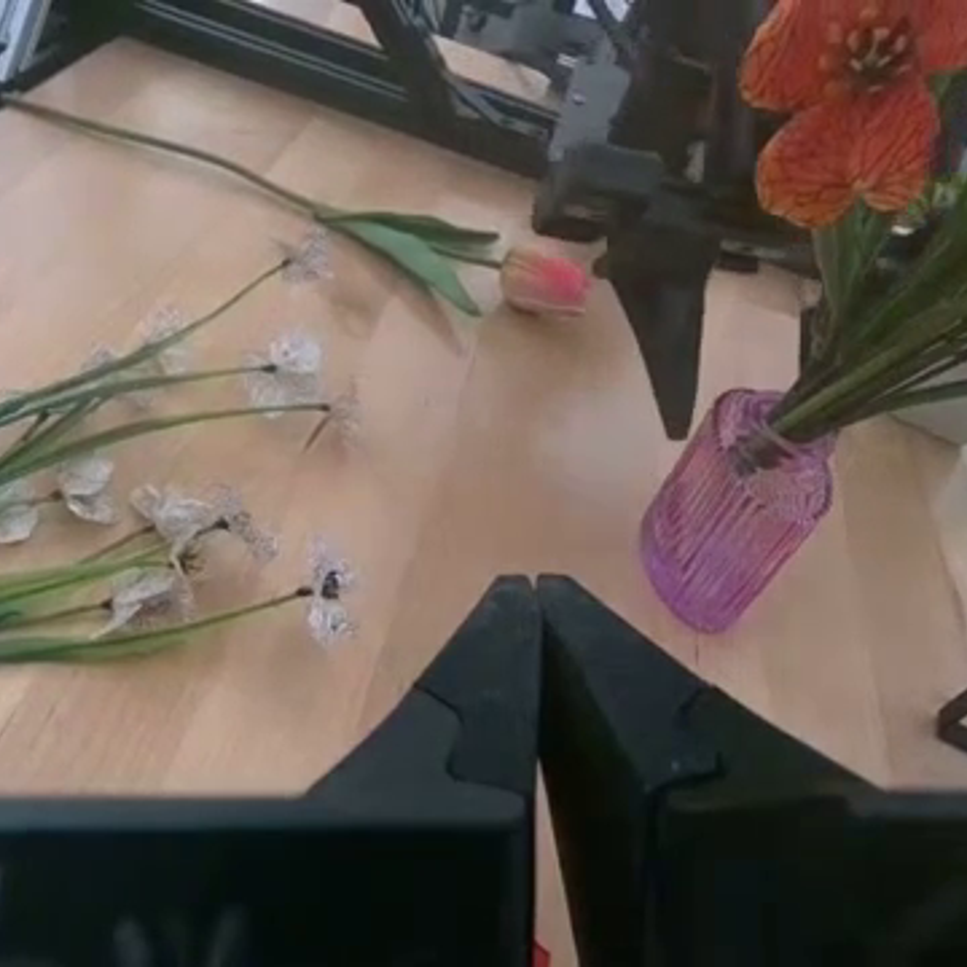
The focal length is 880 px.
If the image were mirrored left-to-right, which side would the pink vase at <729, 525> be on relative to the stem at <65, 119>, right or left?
left
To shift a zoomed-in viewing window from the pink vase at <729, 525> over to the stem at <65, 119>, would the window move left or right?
left
